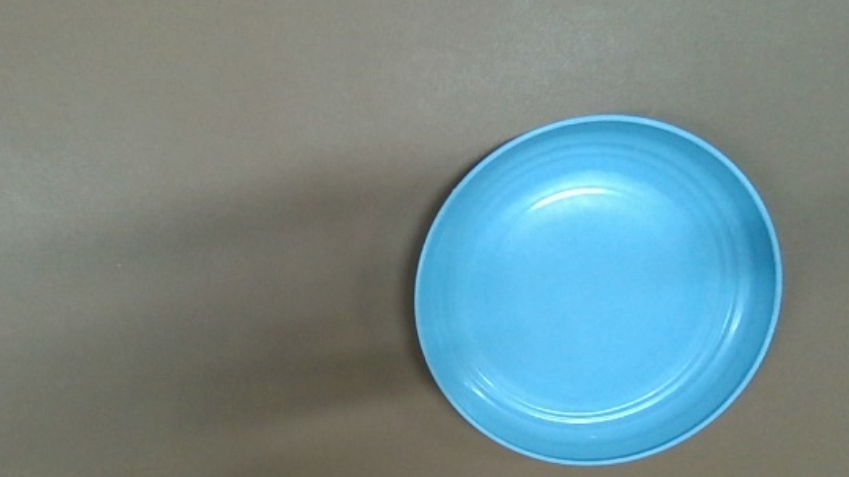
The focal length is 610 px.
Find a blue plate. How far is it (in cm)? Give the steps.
Position in the image: (597, 304)
Edges: (416, 289), (782, 289)
Span in the image = 782 - 416 = 366 px
Physical span ≈ 19.5 cm
Distance = focal length × physical span / span in the image = 610 × 19.5 / 366 = 32.5 cm
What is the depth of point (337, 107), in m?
0.336
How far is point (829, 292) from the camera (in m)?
0.349
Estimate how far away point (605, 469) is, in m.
0.383
